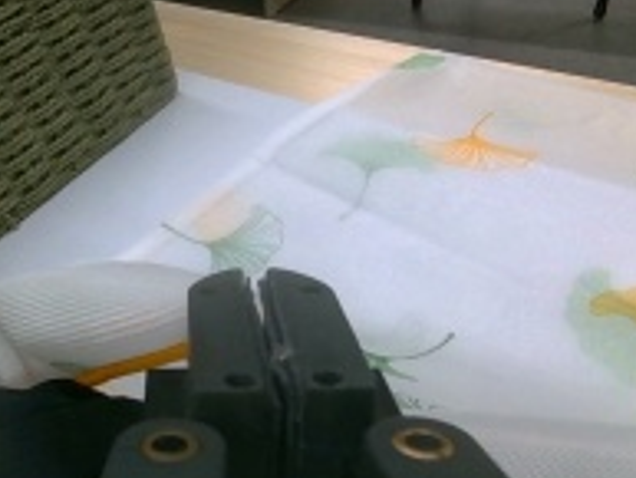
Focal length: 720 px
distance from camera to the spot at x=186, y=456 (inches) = 2.7
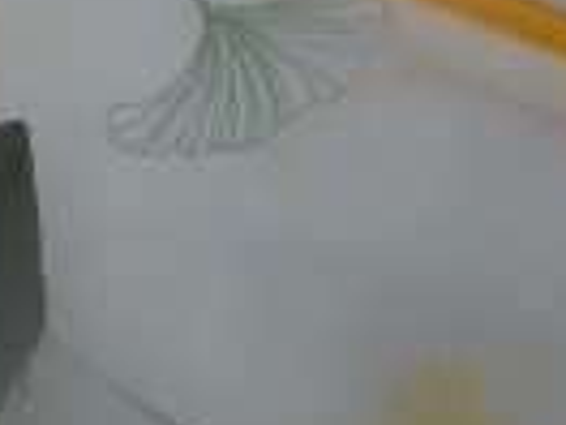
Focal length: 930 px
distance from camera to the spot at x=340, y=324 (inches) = 5.6
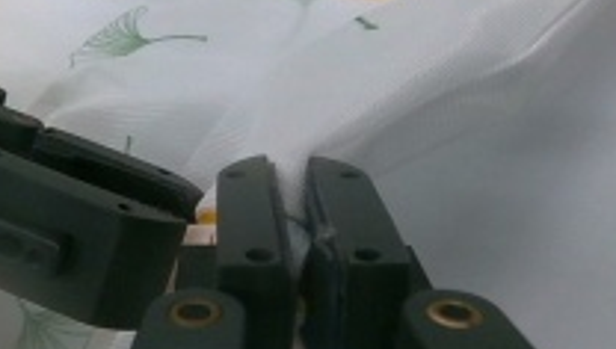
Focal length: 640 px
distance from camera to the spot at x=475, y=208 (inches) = 7.1
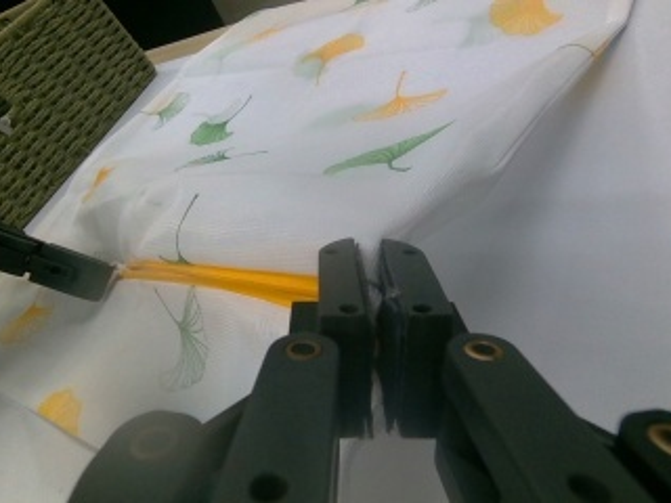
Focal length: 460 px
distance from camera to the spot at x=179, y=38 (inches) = 50.3
